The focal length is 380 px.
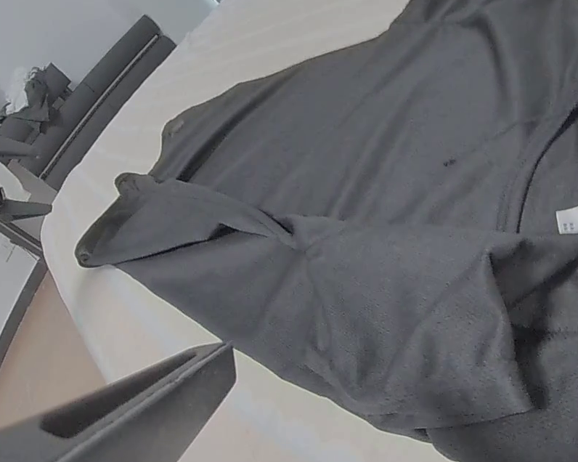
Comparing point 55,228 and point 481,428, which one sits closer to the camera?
point 481,428

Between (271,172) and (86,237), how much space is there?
319 mm

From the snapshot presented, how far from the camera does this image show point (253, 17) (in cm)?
75.5

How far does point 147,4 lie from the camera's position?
227.4cm

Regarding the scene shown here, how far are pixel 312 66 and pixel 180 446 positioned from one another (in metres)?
0.396

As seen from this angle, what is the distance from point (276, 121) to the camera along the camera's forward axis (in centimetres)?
38.7

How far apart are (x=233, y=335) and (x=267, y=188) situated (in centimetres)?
12.7

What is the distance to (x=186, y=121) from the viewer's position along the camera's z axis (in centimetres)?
56.8

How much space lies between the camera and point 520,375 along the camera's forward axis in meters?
0.130

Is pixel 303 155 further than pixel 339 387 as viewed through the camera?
Yes

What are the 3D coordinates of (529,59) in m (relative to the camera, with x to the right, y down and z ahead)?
(0.155, -0.110, 0.194)

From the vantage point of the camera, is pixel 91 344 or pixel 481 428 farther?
pixel 91 344

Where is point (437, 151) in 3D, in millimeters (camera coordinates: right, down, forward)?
(93, -49, 222)

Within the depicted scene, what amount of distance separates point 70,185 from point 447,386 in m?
1.075

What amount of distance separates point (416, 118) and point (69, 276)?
0.590 m

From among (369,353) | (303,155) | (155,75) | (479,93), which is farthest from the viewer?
(155,75)

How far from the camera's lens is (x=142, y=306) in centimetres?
37.6

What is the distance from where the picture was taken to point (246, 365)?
24.6 cm

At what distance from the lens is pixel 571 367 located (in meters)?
0.119

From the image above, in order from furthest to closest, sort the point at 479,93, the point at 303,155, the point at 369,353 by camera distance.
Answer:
the point at 303,155 → the point at 479,93 → the point at 369,353

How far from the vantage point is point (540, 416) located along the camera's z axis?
117 millimetres

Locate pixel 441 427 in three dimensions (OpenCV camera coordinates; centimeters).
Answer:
(5.7, 8.3, 14.0)

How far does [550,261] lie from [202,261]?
0.274 m
